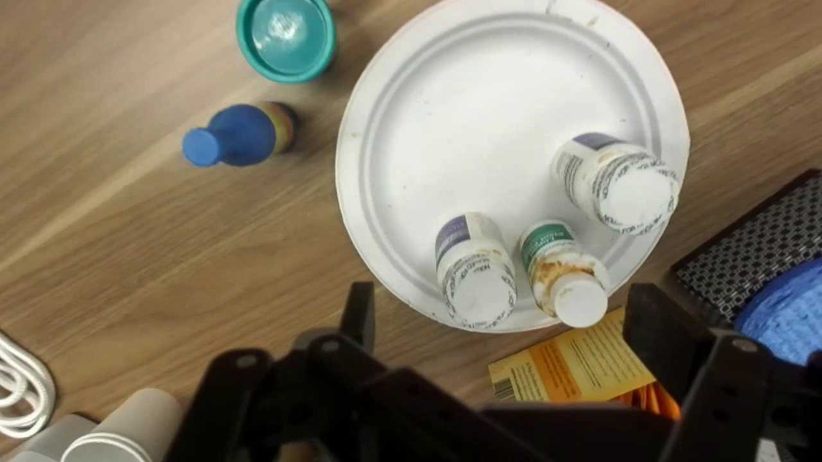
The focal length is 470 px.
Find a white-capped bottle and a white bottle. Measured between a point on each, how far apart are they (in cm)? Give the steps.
White-capped bottle: at (569, 280), depth ≈ 24.7 cm
White bottle: at (620, 183), depth ≈ 23.4 cm
Difference across the image ≈ 5.4 cm
Depth difference = 24.7 - 23.4 = 1.3 cm
Straight-line distance = sqrt(difference across the image^2 + depth difference^2) = sqrt(5.4^2 + 1.3^2) = 5.6 cm
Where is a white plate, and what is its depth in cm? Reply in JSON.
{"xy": [501, 76], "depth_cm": 29.5}
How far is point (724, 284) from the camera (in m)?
0.284
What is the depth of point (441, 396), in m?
0.090
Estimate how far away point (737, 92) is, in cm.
29.8
